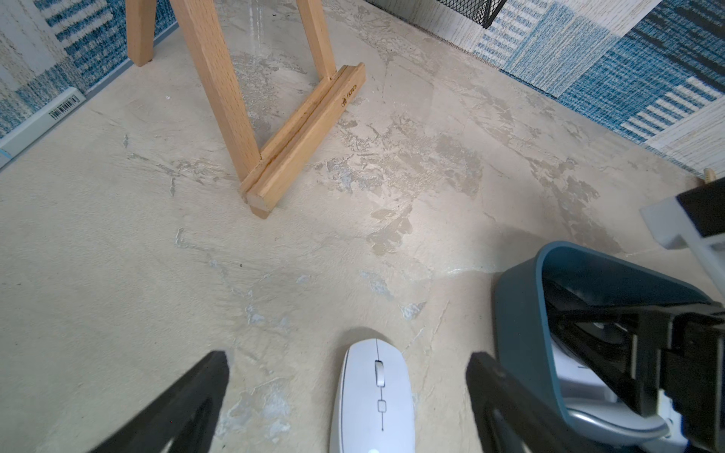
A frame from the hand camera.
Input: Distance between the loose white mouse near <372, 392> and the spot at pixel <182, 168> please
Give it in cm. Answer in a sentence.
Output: That's roughly 24.1 cm.
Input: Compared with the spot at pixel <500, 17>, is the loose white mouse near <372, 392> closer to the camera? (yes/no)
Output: yes
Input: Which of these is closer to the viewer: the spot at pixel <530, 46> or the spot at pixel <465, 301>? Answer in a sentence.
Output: The spot at pixel <465, 301> is closest.
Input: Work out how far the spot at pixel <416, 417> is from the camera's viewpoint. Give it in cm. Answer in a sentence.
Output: The depth is 20.3 cm.
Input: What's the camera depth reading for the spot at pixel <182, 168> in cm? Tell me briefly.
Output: Around 23.6 cm.
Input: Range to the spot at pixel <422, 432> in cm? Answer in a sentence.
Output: It's 19.9 cm away.
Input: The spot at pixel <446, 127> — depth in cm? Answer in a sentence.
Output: That's 36.0 cm.
